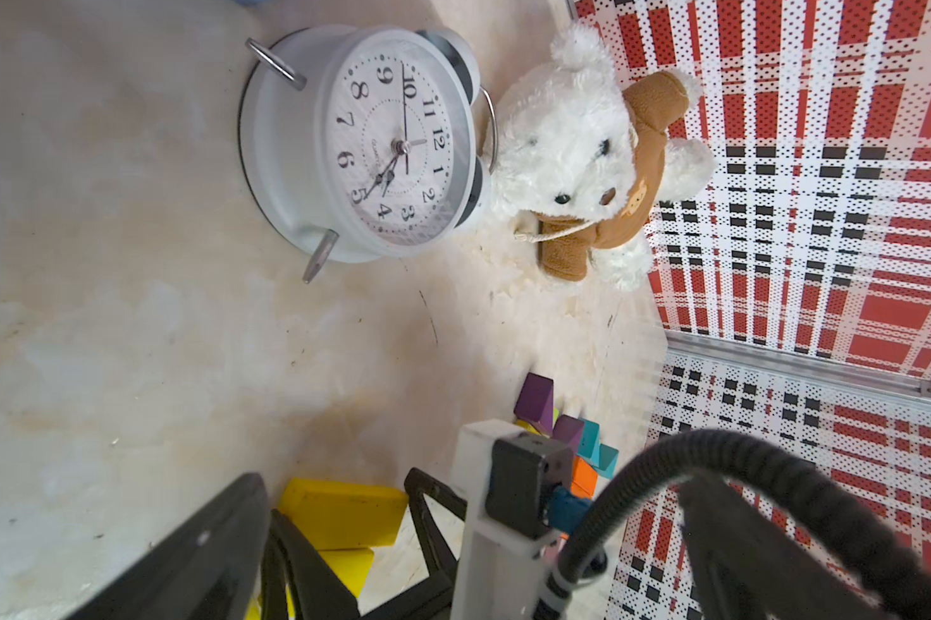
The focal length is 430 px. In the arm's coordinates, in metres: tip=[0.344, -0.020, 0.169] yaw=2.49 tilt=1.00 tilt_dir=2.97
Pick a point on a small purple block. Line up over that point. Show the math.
Small purple block: pixel (536, 399)
Going straight down, the gripper lands at: (187, 365)
Gap right in the image ≈ 0.288 m
Gap up in the image ≈ -0.104 m
Image right, in the arm's axes = (cos(yaw), sin(yaw)) = (cos(2.49), sin(2.49)) = (-0.795, 0.606)
Image up, in the arm's axes = (-sin(yaw), cos(yaw)) = (-0.606, -0.795)
Move = gap right × image right + gap up × image up = 0.288 × (-0.795, 0.606) + (-0.104) × (-0.606, -0.795) = (-0.166, 0.257) m
Goal = tip + move = (0.344, -0.020) + (-0.166, 0.257) = (0.178, 0.237) m
Distance to move = √((-0.166)² + 0.257²) = 0.306 m
Lined up to begin with (within 0.02 m)? 0.306 ≥ 0.02, so no
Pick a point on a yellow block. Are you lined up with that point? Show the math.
Yellow block: pixel (346, 516)
Going straight down, the gripper lands at: (187, 365)
Gap right in the image ≈ 0.072 m
Gap up in the image ≈ -0.099 m
Image right, in the arm's axes = (cos(yaw), sin(yaw)) = (cos(2.49), sin(2.49)) = (-0.795, 0.606)
Image up, in the arm's axes = (-sin(yaw), cos(yaw)) = (-0.606, -0.795)
Move = gap right × image right + gap up × image up = 0.072 × (-0.795, 0.606) + (-0.099) × (-0.606, -0.795) = (0.003, 0.122) m
Goal = tip + move = (0.344, -0.020) + (0.003, 0.122) = (0.347, 0.102) m
Distance to move = √(0.003² + 0.122²) = 0.122 m
Lined up (within 0.02 m)? 0.122 ≥ 0.02, so no
